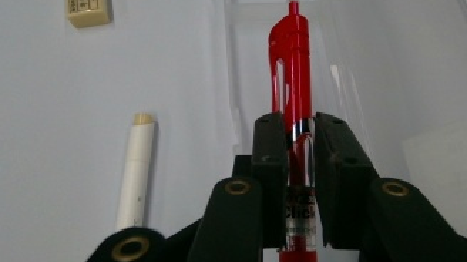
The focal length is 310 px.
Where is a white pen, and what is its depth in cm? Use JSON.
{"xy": [133, 201], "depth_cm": 16.1}
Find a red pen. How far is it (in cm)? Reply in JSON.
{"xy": [289, 33], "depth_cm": 10.2}
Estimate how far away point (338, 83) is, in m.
0.208
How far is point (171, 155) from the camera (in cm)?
18.2
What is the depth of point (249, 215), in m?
0.059
